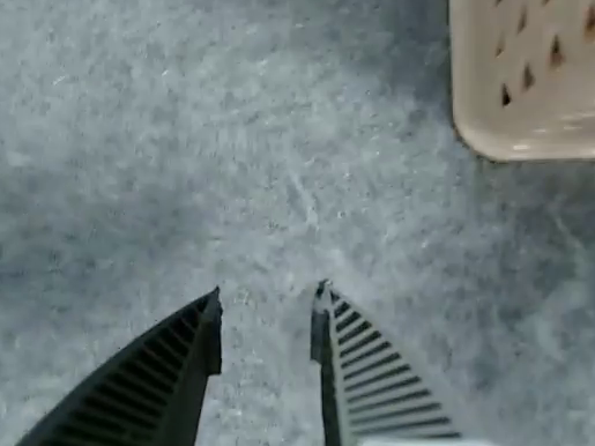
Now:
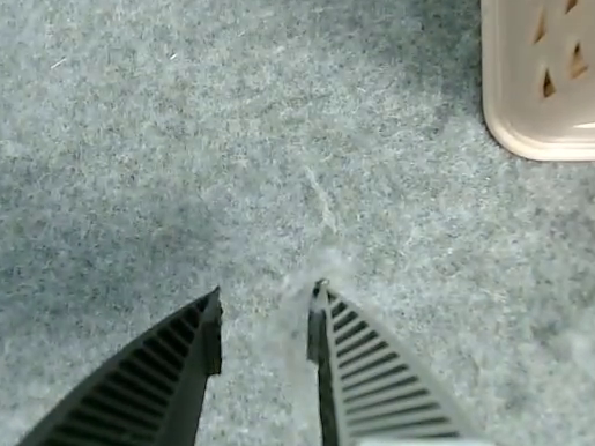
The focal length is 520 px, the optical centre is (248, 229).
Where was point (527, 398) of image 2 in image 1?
[497, 378]
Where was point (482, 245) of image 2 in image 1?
[453, 239]
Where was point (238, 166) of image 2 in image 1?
[228, 172]
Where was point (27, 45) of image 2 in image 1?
[29, 65]
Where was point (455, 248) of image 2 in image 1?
[429, 243]
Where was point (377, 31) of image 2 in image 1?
[353, 44]
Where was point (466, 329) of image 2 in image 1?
[440, 317]
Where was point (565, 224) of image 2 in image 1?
[529, 218]
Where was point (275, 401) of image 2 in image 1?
[266, 387]
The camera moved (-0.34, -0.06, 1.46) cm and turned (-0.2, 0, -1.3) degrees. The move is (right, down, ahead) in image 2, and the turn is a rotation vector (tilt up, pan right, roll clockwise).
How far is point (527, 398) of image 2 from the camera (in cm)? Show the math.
Same point in image 1: (497, 378)
Lens distortion: small
Without the rotation = (497, 378) rotated by (0.2, 0, 1.3) degrees = (493, 382)
Shift in x = 493 - 527 = -34 px
Pixels from centre = 493 - 248 = 245 px
Depth = (focal length * move right - pixels from centre * move ahead) / shift = (520 * (-0.34) - 245 * 1.46) / (-34) = (-176.8 - 357.7) / (-34) = -534.5 / (-34) = 15.7 cm
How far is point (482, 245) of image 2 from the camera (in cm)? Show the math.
Same point in image 1: (453, 239)
Lens distortion: small
Without the rotation = (453, 239) rotated by (0.2, 0, 1.3) degrees = (453, 242)
Shift in x = 453 - 482 = -29 px
Pixels from centre = 453 - 248 = 205 px
Depth = (focal length * move right - pixels from centre * move ahead) / shift = (520 * (-0.34) - 205 * 1.46) / (-29) = (-176.8 - 299.3) / (-29) = -476.1 / (-29) = 16.4 cm
